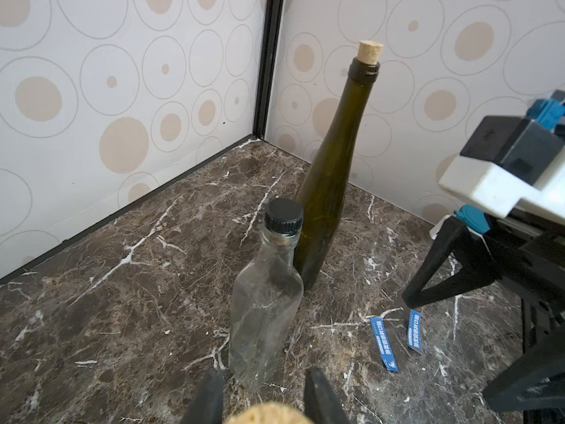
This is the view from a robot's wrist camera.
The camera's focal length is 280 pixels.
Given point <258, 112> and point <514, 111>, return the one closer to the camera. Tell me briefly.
Should be point <514, 111>.
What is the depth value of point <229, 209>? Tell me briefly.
23.2 inches from the camera.
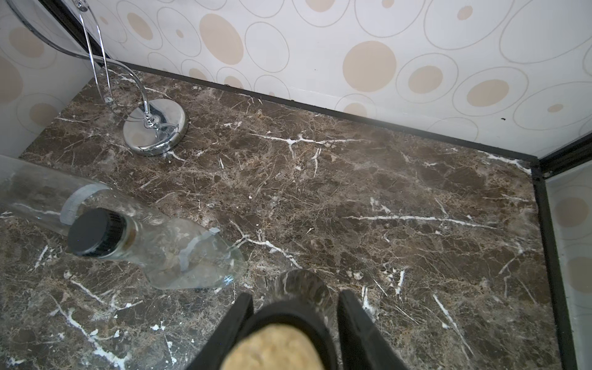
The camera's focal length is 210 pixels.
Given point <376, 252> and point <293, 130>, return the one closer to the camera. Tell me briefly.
Should be point <376, 252>.
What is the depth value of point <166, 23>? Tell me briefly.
19.0 inches from the camera.
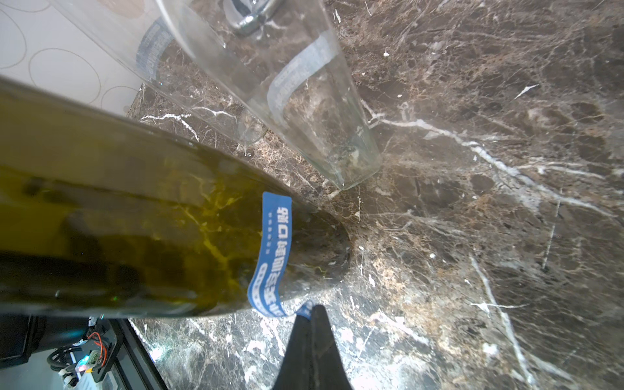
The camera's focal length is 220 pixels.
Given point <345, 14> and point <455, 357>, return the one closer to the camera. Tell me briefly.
Should be point <455, 357>.
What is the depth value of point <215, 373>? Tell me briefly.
10.0 inches from the camera.
